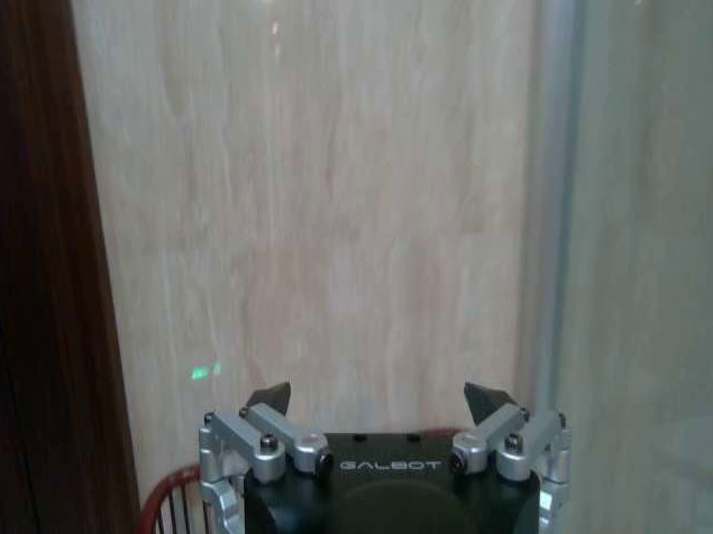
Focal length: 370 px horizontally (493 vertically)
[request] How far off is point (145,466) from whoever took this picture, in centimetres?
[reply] About 42.3 cm.
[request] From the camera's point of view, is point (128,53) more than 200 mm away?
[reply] yes
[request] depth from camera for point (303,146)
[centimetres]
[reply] 40.0 cm.
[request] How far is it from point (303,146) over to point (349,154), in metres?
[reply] That's roughly 0.051 m.
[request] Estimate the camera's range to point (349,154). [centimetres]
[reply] That's 40.7 cm.
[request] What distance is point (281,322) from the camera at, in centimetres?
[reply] Looks like 42.3 cm.
